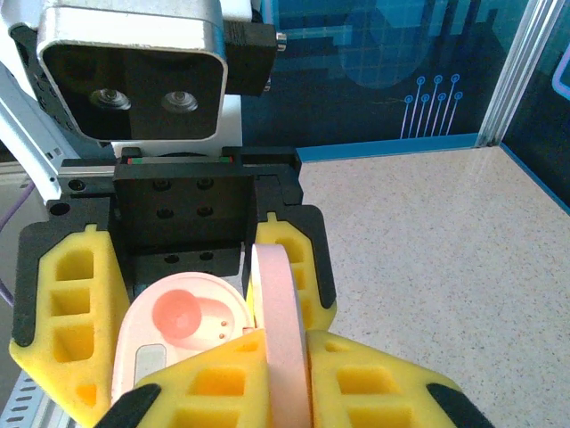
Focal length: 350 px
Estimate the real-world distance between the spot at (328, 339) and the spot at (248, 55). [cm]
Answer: 8 centimetres.
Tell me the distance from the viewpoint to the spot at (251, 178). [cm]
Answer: 14 centimetres.
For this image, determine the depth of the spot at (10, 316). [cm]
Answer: 50 centimetres.
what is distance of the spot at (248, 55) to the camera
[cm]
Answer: 10 centimetres.
